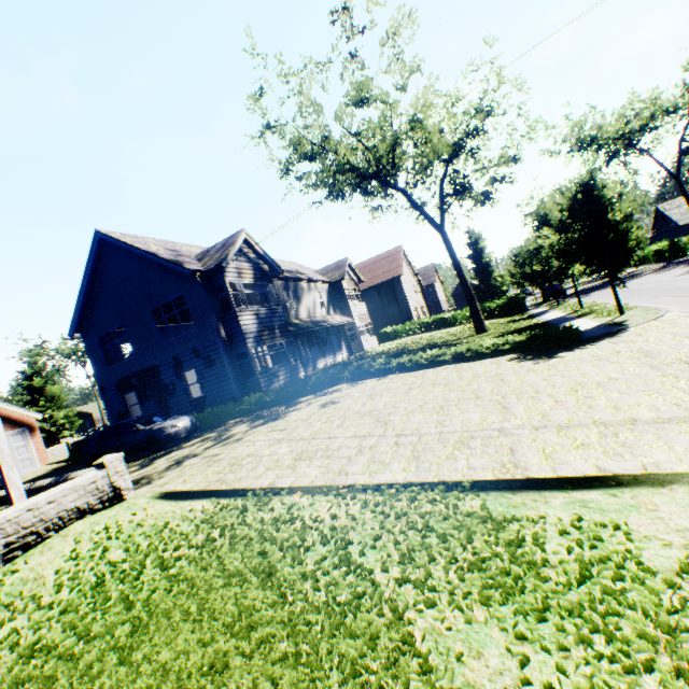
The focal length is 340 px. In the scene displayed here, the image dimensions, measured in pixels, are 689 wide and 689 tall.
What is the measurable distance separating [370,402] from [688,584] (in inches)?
333

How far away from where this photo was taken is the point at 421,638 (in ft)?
9.19

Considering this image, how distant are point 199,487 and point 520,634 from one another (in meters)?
6.19

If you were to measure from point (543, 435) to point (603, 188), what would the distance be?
13.3 meters

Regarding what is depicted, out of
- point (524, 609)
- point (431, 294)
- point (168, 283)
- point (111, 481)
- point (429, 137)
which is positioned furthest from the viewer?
point (431, 294)

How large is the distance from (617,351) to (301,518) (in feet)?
32.8

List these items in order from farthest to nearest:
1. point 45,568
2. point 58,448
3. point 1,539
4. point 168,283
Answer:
point 58,448, point 168,283, point 1,539, point 45,568

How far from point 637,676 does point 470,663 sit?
3.38 ft

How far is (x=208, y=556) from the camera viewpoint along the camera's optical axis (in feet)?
15.2

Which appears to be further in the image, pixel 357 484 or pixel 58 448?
pixel 58 448

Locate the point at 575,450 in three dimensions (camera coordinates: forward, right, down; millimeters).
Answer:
(4914, 3294, 1513)

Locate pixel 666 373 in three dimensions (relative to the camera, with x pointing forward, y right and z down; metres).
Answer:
(7.13, 6.67, 0.59)

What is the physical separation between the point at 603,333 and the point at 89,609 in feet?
50.6

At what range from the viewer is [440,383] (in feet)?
36.8

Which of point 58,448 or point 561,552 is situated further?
point 58,448

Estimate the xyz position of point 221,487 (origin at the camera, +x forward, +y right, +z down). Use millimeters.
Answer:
(6754, -2417, 2797)

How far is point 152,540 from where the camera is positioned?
546cm

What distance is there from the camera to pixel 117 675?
3180 millimetres

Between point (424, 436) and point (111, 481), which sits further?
point (111, 481)

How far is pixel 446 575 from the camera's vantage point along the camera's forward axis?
337cm

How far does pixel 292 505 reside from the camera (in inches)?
219

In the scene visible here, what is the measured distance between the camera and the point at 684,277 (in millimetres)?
20641

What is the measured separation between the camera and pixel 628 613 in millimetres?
2639
